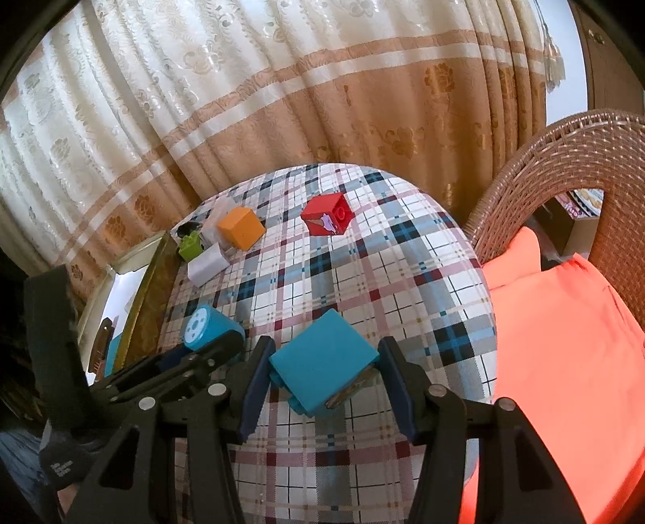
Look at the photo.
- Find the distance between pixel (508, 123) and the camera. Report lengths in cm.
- It's roughly 35.7 cm from the lens.
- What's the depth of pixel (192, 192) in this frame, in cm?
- The camera is 50.9 cm from pixel (192, 192).
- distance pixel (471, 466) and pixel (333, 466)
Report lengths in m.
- Straight line: 0.078 m.
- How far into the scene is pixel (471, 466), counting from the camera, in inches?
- The camera is 3.3 in from pixel (471, 466).
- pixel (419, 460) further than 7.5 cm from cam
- yep
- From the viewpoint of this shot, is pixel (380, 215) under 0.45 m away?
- yep
